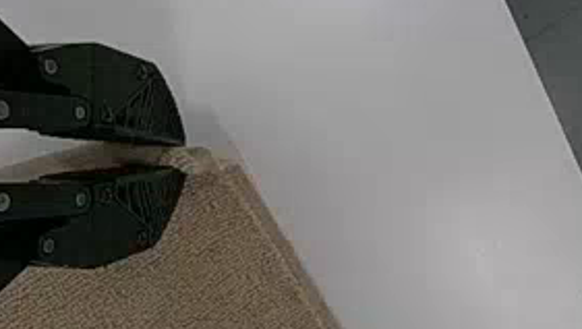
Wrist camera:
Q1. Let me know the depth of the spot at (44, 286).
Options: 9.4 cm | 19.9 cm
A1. 19.9 cm

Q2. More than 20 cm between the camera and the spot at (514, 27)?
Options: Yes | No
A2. Yes

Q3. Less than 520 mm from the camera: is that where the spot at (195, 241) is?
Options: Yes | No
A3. Yes

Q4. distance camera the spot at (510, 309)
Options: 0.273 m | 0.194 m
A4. 0.273 m

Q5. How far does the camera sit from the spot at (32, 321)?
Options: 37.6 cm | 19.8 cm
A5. 19.8 cm

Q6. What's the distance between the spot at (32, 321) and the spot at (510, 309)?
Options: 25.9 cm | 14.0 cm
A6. 25.9 cm

